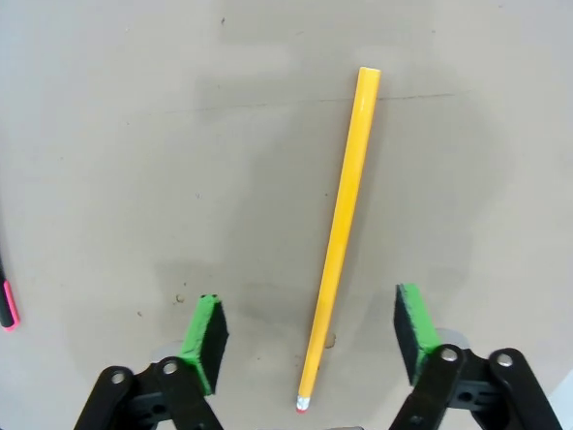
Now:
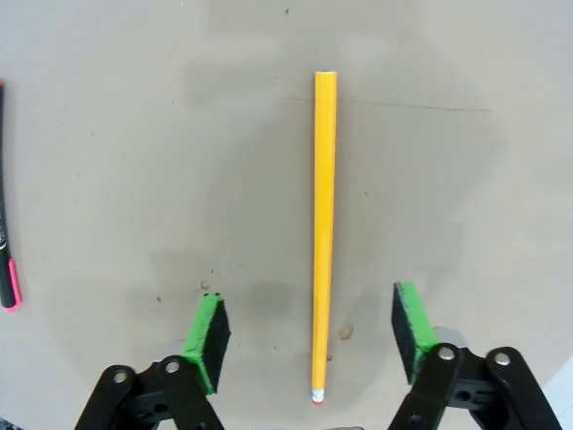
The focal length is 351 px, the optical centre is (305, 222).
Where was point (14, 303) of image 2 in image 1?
[11, 323]
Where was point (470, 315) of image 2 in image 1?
[462, 316]
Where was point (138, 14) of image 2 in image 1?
[90, 42]
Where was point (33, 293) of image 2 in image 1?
[28, 312]
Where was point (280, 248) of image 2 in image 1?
[246, 257]
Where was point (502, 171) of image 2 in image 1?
[476, 160]
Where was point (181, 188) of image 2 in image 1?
[145, 204]
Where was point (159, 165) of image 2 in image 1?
[122, 183]
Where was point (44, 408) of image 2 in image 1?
[52, 424]
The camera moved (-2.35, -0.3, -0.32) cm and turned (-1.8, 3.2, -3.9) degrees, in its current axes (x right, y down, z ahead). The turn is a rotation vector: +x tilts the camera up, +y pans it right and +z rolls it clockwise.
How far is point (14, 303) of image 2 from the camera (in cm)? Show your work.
Match in image 1: (11, 323)
Lens distortion: too large to triangulate
Depth: about 15.0 cm
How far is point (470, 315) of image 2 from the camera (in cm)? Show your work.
Match in image 1: (462, 316)
Lens distortion: too large to triangulate
Depth: about 18.1 cm
